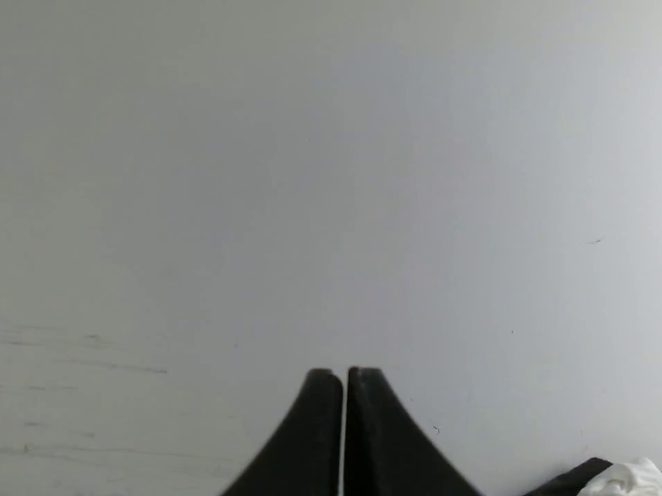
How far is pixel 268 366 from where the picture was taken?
737 mm

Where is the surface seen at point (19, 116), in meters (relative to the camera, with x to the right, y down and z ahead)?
(-0.346, -0.146, 0.701)

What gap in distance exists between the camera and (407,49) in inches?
28.25

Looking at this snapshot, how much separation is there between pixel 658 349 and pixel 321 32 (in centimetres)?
55.5

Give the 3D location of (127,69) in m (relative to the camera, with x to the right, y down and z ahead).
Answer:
(-0.228, -0.200, 0.707)

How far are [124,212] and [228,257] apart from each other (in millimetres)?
128

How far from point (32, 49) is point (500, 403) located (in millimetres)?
681

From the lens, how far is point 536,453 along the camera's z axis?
0.767 metres

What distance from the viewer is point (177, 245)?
2.360 feet

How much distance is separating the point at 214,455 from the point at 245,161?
1.150 feet

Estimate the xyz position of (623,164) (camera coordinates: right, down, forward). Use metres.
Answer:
(0.343, -0.098, 0.734)

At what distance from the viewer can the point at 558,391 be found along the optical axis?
76.2 centimetres

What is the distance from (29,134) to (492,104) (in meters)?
0.525

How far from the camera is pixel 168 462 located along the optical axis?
73.8cm

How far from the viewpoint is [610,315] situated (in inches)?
29.76

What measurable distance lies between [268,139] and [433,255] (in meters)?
0.236

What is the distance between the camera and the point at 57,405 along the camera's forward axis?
723 mm

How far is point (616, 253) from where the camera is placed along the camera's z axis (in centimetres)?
74.8
